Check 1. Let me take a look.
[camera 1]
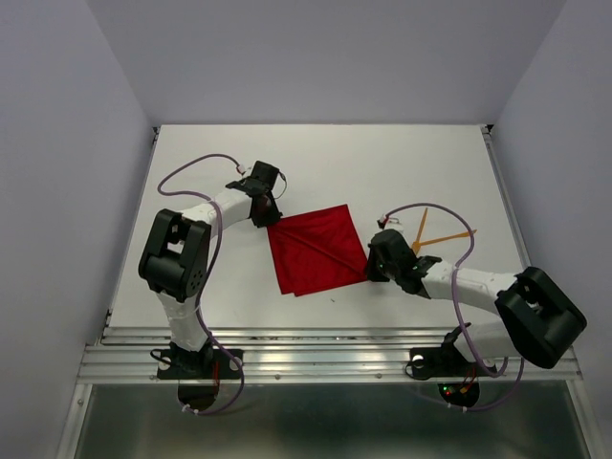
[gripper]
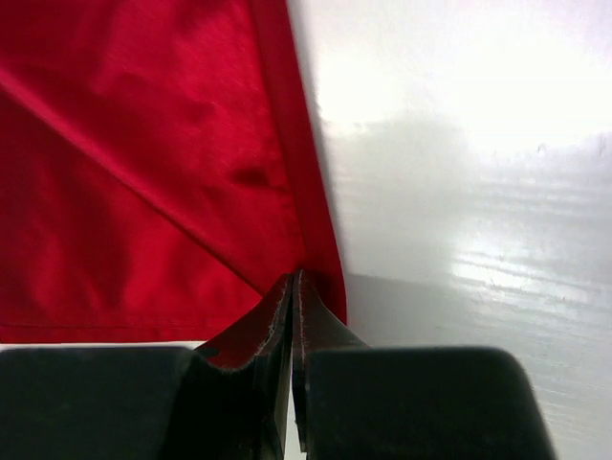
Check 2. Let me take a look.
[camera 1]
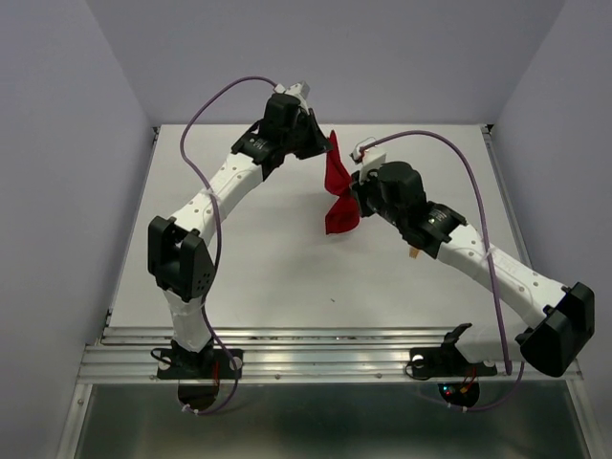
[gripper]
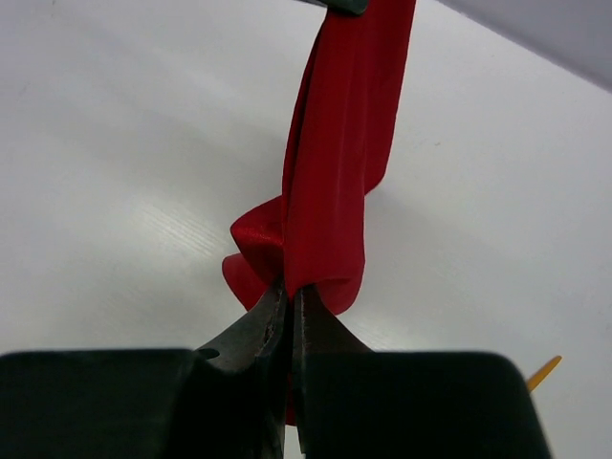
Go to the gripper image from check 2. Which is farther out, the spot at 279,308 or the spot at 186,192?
I think the spot at 186,192.
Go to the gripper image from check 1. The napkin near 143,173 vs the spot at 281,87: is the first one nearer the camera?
No.
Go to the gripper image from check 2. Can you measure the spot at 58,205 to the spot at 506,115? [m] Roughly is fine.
~0.52 m
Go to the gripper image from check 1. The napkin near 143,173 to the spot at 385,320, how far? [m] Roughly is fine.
Roughly 0.12 m in a straight line.
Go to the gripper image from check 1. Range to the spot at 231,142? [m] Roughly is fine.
Somewhere near 0.15 m.
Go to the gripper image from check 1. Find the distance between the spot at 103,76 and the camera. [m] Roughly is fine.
Maybe 0.16 m.
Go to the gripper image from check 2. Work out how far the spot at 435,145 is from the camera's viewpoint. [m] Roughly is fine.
Its depth is about 0.44 m.
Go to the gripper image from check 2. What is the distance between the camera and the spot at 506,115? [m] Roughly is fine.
The depth is 0.46 m.
